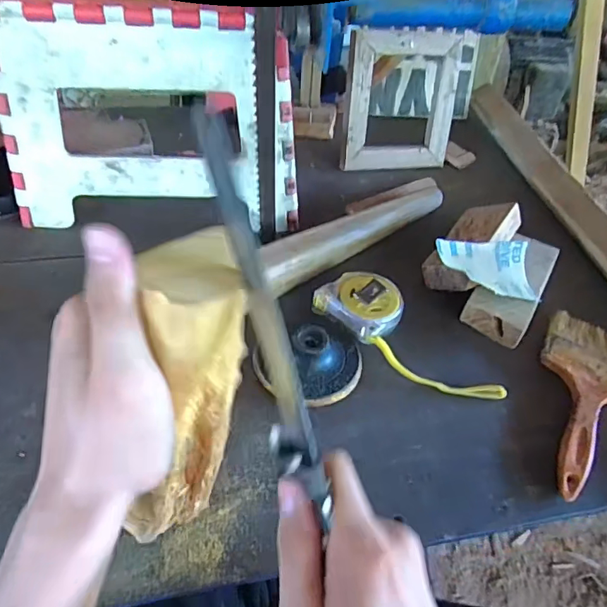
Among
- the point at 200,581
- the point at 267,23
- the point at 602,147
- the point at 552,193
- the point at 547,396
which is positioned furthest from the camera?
the point at 602,147

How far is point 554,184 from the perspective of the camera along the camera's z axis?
62.3 centimetres

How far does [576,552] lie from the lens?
1.06 m

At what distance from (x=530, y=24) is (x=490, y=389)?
309mm

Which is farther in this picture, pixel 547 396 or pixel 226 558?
pixel 547 396

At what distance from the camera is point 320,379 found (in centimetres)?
40.7

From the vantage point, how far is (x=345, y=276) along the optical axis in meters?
0.48

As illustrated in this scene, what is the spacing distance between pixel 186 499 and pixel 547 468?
0.27m

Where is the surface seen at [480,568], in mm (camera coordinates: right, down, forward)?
(369, 551, 1032)

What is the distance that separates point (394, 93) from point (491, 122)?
150 millimetres

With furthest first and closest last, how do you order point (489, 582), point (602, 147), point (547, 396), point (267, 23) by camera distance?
point (602, 147) > point (489, 582) > point (547, 396) > point (267, 23)

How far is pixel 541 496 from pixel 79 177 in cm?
49.1

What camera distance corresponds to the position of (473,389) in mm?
422

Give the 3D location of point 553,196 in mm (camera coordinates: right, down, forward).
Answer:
(311, -133, 616)

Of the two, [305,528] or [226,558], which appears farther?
[226,558]

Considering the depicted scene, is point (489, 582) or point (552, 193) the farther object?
point (489, 582)

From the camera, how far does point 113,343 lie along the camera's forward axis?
0.19 m

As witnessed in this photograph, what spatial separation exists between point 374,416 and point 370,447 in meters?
0.03

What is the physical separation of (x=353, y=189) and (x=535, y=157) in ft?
0.85

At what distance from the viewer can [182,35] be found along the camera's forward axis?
1.398 ft

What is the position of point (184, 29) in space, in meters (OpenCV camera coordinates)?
(-0.101, -0.234, 0.424)

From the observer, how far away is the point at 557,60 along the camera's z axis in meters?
1.42

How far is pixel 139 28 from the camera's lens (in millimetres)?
415
